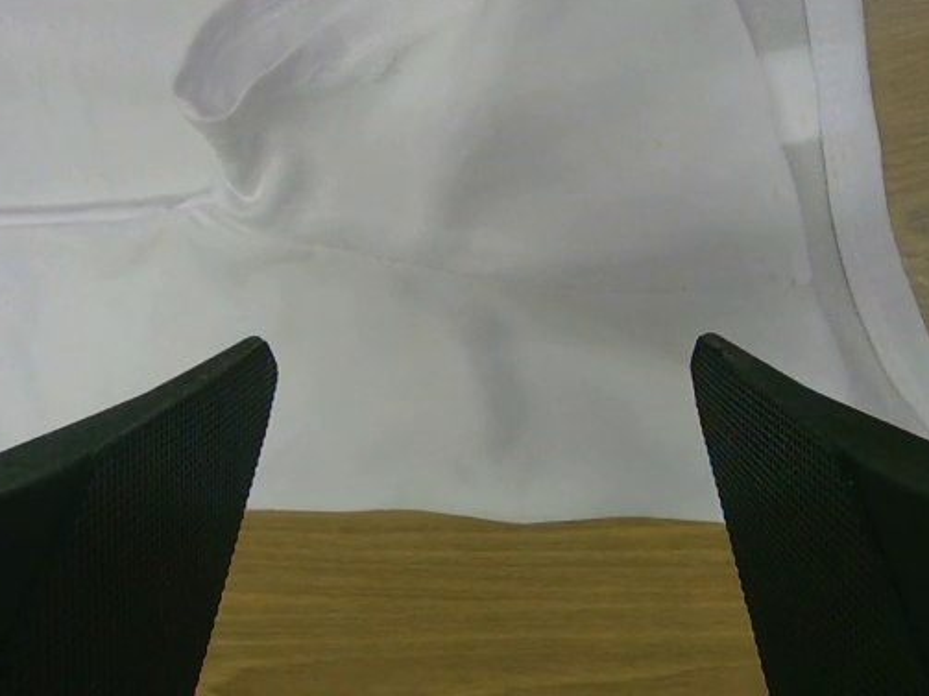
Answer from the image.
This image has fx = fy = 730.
Q1. Check whether the white cloth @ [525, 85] sits less than 7 centimetres away from the jaw tips.
A1. no

